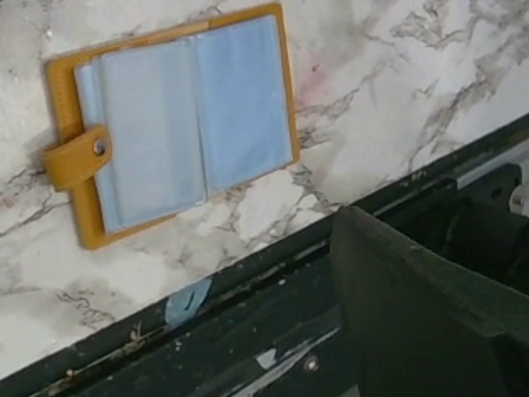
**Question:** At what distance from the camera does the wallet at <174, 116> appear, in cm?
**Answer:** 35.9 cm

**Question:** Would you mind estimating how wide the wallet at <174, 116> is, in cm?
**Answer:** 9.8 cm

